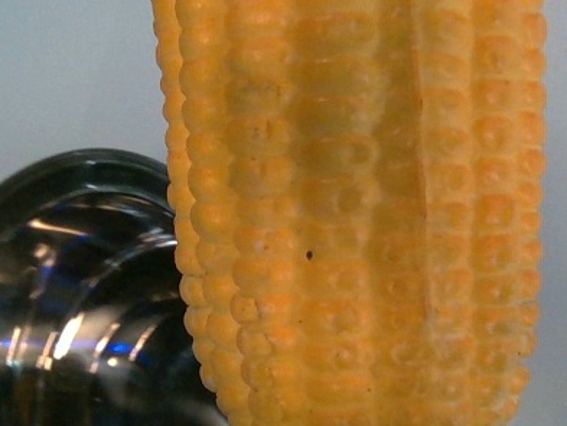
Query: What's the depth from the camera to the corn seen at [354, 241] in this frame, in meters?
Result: 0.062 meters
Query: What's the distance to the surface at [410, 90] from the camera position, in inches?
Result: 2.4 inches
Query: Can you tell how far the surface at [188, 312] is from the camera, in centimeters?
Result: 7.1 centimeters
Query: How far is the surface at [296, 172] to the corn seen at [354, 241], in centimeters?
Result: 1.0 centimeters
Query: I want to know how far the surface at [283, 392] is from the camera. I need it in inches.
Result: 2.5 inches
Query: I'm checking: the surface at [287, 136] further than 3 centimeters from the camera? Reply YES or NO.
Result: YES
